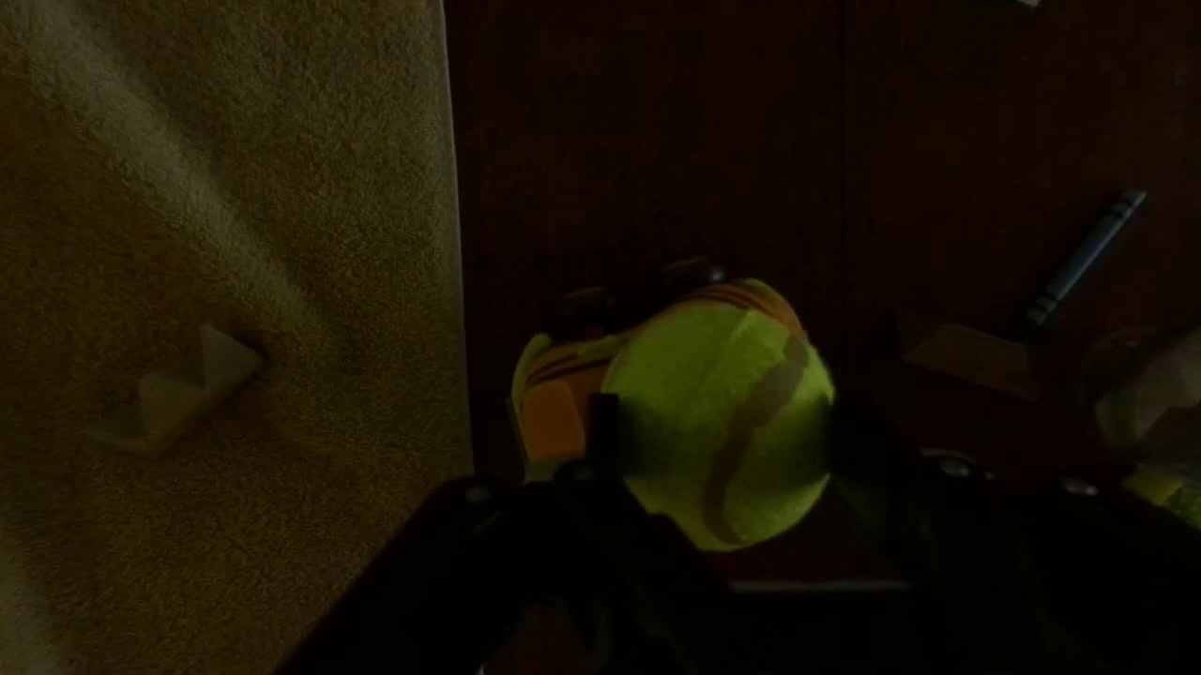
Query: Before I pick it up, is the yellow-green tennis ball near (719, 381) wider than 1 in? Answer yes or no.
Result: Yes.
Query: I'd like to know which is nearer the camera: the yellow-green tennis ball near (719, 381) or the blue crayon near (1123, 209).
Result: The yellow-green tennis ball.
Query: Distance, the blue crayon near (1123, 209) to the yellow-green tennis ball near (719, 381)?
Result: 254 mm.
